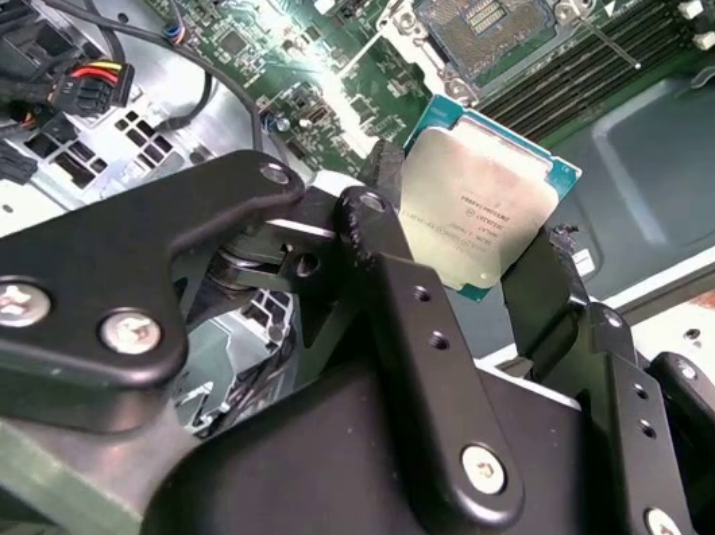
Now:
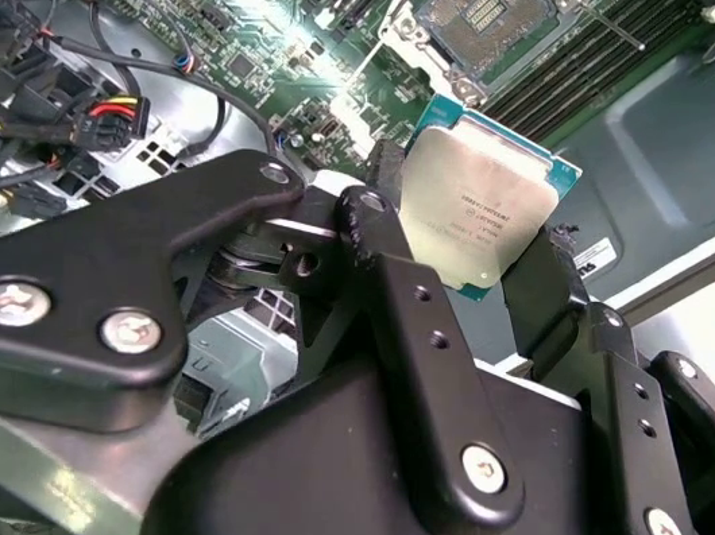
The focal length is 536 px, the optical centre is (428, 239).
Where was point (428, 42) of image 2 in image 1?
[425, 39]
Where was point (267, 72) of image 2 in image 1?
[260, 52]
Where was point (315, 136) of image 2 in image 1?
[302, 122]
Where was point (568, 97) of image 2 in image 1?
[558, 108]
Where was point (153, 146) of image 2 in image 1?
[132, 115]
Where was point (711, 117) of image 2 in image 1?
[695, 141]
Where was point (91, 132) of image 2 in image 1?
[71, 94]
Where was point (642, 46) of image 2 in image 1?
[638, 64]
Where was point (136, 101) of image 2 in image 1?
[120, 68]
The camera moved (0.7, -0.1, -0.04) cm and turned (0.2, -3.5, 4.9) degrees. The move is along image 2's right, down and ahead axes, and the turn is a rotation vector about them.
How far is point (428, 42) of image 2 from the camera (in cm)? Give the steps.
Same point in image 1: (425, 39)
Lens distortion: small
Without the rotation = (425, 39) rotated by (-0.2, 3.5, -4.9) degrees = (441, 41)
Shift in x = 441 - 428 = 13 px
Pixels from centre = 441 - 428 = 13 px
Depth = (focal length * move right - pixels from centre * move ahead) / shift = (536 * 0.7 - 13 * (-0.04)) / 13 = (375.2 - (-0.52)) / 13 = 375.72 / 13 = 28.9 cm
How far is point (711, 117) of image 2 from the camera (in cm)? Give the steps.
Same point in image 1: (695, 141)
Lens distortion: small
Without the rotation = (695, 141) rotated by (-0.2, 3.5, -4.9) degrees = (727, 115)
Shift in x = 727 - 711 = 16 px
Pixels from centre = 727 - 428 = 299 px
Depth = (focal length * move right - pixels from centre * move ahead) / shift = (536 * 0.7 - 299 * (-0.04)) / 16 = (375.2 - (-11.96)) / 16 = 387.16 / 16 = 24.2 cm
